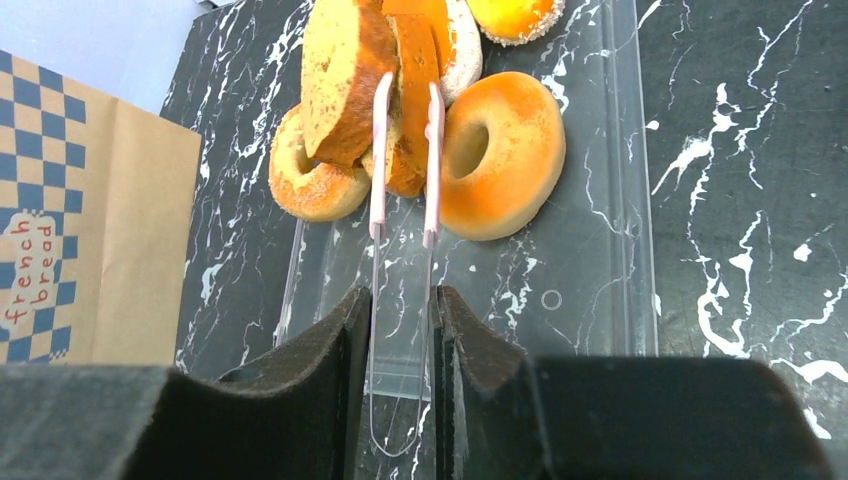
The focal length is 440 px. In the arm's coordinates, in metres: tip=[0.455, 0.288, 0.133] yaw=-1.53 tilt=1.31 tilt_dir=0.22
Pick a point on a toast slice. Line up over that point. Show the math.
Toast slice: pixel (410, 25)
Where the gripper would land: (523, 338)
Gap right in the image: about -0.018 m
Gap up in the image: about 0.168 m
Image right, in the arm's axes = (cos(yaw), sin(yaw)) = (cos(-1.53), sin(-1.53)) = (0.041, -0.999)
Image up, in the arm's axes = (-sin(yaw), cos(yaw)) = (0.999, 0.041)
Move = gap right * image right + gap up * image up = -0.018 * (0.041, -0.999) + 0.168 * (0.999, 0.041) = (0.167, 0.025) m
New position = tip + move = (0.455, 0.288) + (0.167, 0.025) = (0.622, 0.313) m
Distance to move = sqrt(0.167^2 + 0.025^2) = 0.169 m
Lined up already (within 0.02 m)? 0.169 >= 0.02, so no
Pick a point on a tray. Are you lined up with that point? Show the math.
Tray: pixel (555, 284)
Where the gripper would land: (523, 338)
Gap right in the image: about 0.022 m
Gap up in the image: about 0.026 m
Image right, in the arm's axes = (cos(yaw), sin(yaw)) = (cos(-1.53), sin(-1.53)) = (0.041, -0.999)
Image up, in the arm's axes = (-sin(yaw), cos(yaw)) = (0.999, 0.041)
Move = gap right * image right + gap up * image up = 0.022 * (0.041, -0.999) + 0.026 * (0.999, 0.041) = (0.027, -0.021) m
New position = tip + move = (0.455, 0.288) + (0.027, -0.021) = (0.482, 0.267) m
Distance to move = sqrt(0.027^2 + (-0.021)^2) = 0.034 m
Lined up (within 0.02 m)? 0.034 >= 0.02, so no
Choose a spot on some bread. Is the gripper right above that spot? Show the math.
Bread: pixel (504, 132)
Where the gripper would land: (523, 338)
Gap right in the image: about 0.018 m, after correcting for the viewing angle (in raw pixels, the point is left of the landing spot)
Gap up in the image: about 0.099 m
Image right, in the arm's axes = (cos(yaw), sin(yaw)) = (cos(-1.53), sin(-1.53)) = (0.041, -0.999)
Image up, in the arm's axes = (-sin(yaw), cos(yaw)) = (0.999, 0.041)
Move = gap right * image right + gap up * image up = 0.018 * (0.041, -0.999) + 0.099 * (0.999, 0.041) = (0.100, -0.014) m
New position = tip + move = (0.455, 0.288) + (0.100, -0.014) = (0.555, 0.274) m
Distance to move = sqrt(0.100^2 + (-0.014)^2) = 0.101 m
Lined up (within 0.02 m)? 0.101 >= 0.02, so no
